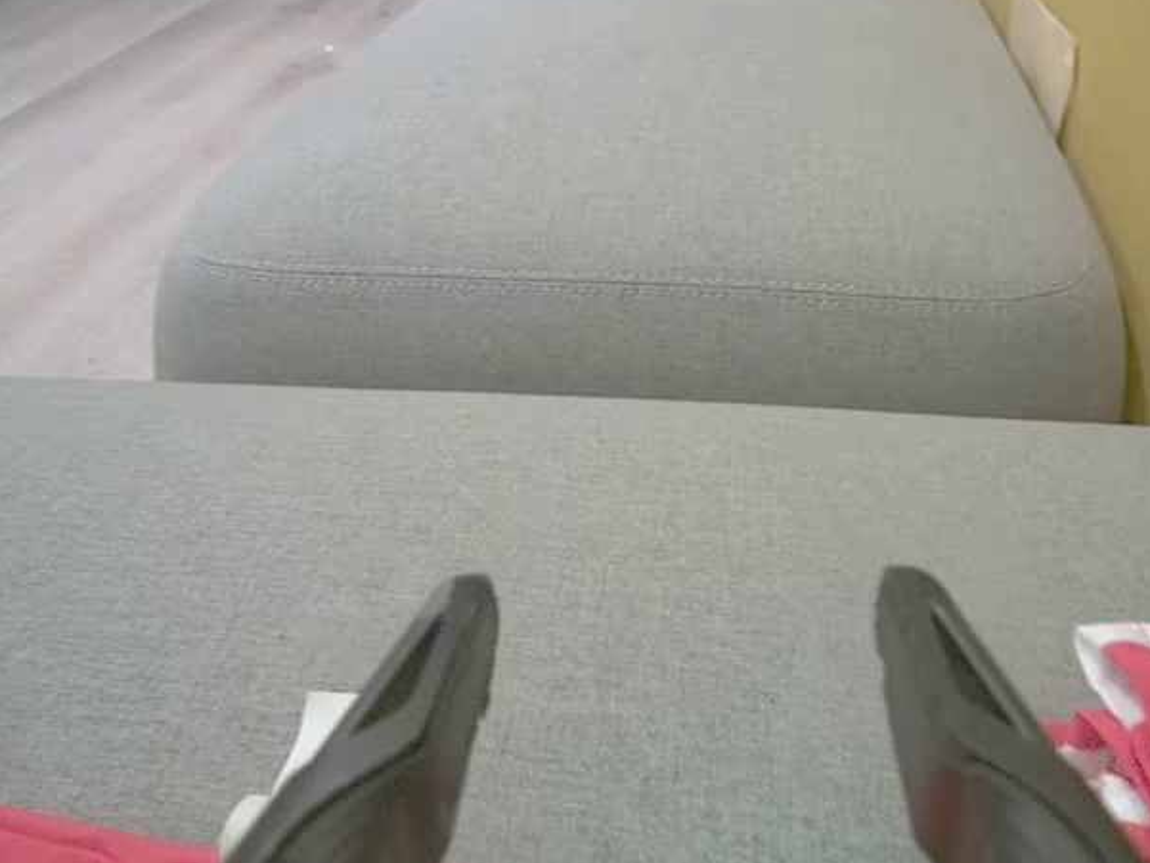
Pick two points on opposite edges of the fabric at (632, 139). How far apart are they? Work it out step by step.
Physical span: about 49.7 cm
Opposite edges: (275, 123), (1055, 158)
Span in pixels = sqrt((1055 - 275)^2 + (158 - 123)^2) = 781 px
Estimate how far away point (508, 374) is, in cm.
50.6
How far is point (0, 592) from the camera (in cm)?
25.8
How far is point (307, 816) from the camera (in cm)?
7.5
